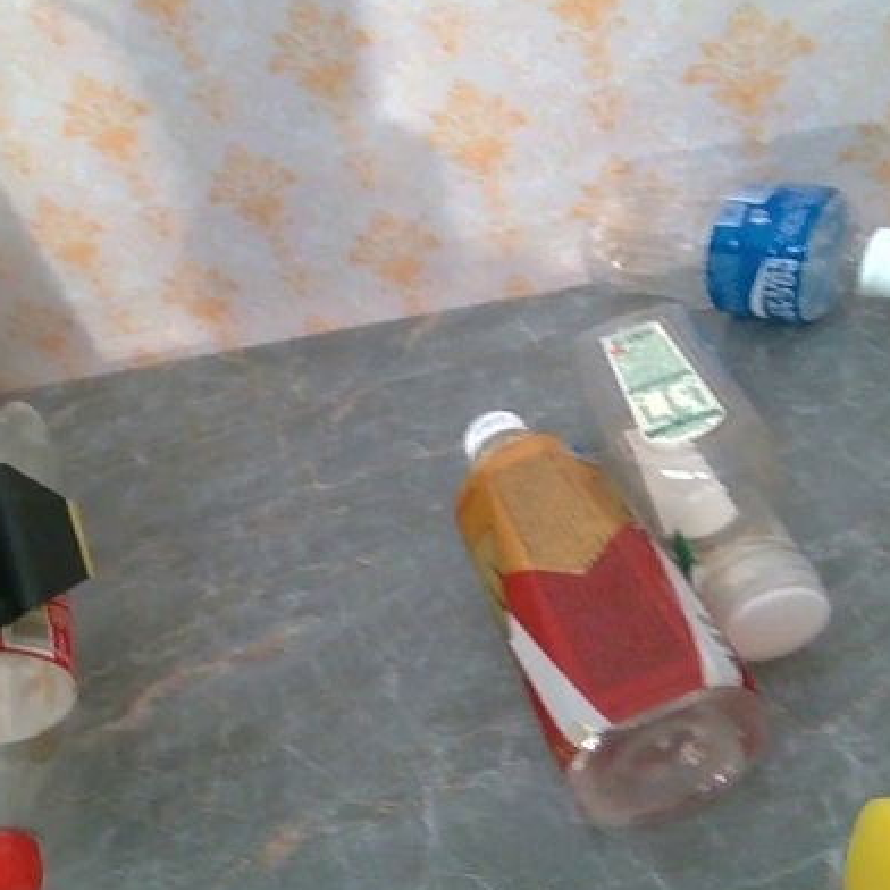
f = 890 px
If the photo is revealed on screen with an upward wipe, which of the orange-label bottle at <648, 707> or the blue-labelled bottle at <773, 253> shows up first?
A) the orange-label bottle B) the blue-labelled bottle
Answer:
A) the orange-label bottle
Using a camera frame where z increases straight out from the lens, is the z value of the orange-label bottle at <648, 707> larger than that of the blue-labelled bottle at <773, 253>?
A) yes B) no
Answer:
B) no
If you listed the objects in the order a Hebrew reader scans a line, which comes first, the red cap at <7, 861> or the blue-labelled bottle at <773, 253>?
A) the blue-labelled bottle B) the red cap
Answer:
A) the blue-labelled bottle
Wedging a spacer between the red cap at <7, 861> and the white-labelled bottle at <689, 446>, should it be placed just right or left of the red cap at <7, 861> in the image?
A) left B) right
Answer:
B) right
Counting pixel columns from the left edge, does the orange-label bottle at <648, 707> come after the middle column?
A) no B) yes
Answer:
B) yes
